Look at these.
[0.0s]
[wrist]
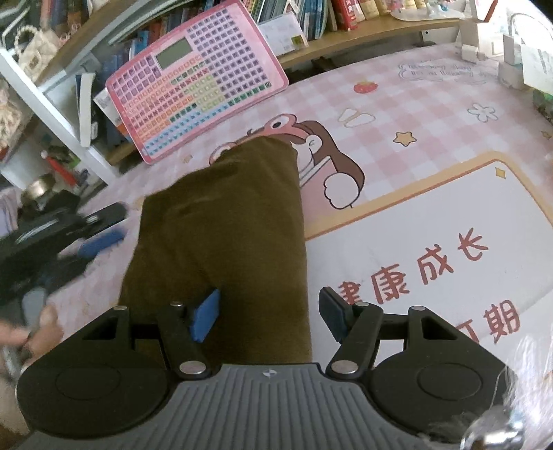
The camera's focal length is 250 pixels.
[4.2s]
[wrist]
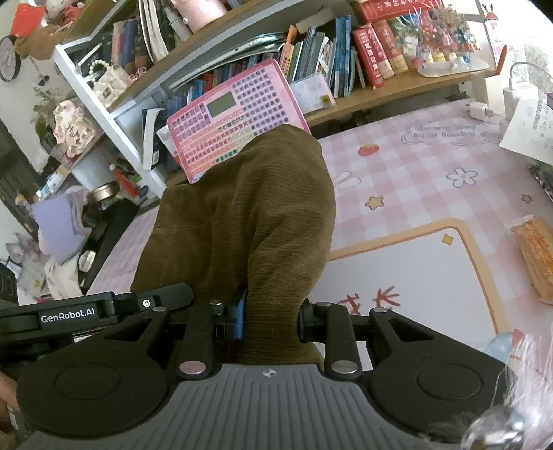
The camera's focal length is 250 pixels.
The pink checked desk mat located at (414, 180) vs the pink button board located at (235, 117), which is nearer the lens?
Pretty sure it's the pink checked desk mat.
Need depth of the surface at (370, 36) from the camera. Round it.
Looks like 41 centimeters.
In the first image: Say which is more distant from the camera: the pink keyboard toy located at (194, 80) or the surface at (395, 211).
My answer is the pink keyboard toy located at (194, 80).
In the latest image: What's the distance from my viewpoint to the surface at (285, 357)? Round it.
Its depth is about 11 centimeters.
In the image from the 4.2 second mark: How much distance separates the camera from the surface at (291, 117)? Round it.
That's 50 centimeters.
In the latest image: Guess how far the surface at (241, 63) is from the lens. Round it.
It's roughly 49 centimeters from the lens.
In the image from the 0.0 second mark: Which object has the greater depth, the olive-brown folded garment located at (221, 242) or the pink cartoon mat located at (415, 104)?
Probably the pink cartoon mat.
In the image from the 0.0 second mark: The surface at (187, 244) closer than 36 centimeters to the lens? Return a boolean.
True
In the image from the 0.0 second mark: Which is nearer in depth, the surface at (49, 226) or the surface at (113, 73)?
The surface at (49, 226) is in front.
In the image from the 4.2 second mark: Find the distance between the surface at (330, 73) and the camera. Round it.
That's 48 centimeters.
